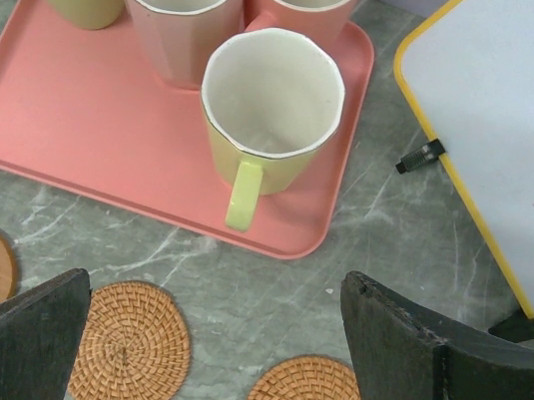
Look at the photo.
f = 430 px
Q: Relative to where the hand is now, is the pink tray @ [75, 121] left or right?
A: left
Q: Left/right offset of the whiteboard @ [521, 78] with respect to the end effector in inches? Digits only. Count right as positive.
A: 7.9
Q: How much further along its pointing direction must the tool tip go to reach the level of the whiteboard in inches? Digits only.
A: 7.1
